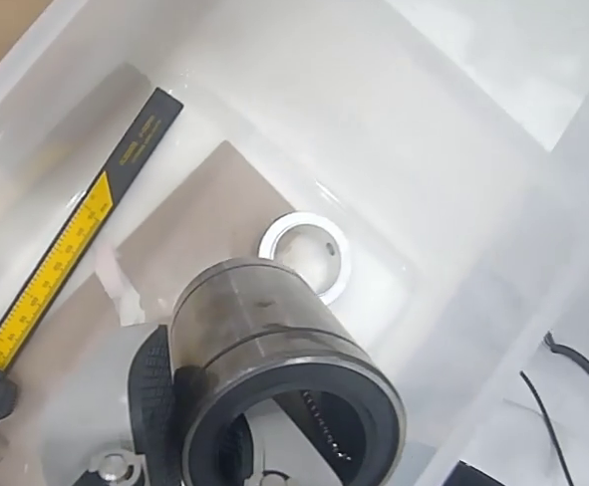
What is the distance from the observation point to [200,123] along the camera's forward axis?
26.4 centimetres

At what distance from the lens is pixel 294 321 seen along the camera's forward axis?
0.122m

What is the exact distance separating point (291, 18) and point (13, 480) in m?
0.237

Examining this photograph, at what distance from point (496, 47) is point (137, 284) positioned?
25.2 cm

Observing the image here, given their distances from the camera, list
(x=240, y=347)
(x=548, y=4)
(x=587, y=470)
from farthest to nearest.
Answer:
1. (x=587, y=470)
2. (x=548, y=4)
3. (x=240, y=347)

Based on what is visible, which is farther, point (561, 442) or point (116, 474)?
point (561, 442)

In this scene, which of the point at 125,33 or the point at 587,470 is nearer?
the point at 125,33

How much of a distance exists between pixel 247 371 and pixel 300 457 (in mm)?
22

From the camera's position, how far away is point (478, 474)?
694mm

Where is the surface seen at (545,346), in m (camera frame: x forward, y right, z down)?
(1.119, 0.542, 0.224)

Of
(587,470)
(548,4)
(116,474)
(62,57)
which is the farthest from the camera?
(587,470)

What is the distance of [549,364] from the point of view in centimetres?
111.4

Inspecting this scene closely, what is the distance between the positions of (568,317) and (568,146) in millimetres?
388

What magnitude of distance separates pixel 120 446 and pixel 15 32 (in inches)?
9.42

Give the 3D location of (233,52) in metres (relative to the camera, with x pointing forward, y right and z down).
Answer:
(0.279, -0.033, -0.100)

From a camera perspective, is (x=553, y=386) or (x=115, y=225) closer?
(x=115, y=225)

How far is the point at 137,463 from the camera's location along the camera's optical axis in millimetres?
85

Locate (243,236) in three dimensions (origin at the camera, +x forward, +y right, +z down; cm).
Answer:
(25.7, -2.6, -0.4)

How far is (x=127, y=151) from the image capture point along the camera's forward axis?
24.0 centimetres

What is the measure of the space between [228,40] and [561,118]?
203mm

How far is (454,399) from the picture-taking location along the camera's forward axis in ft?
0.611

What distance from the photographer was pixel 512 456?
70.9 centimetres

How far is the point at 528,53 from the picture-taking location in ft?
1.112
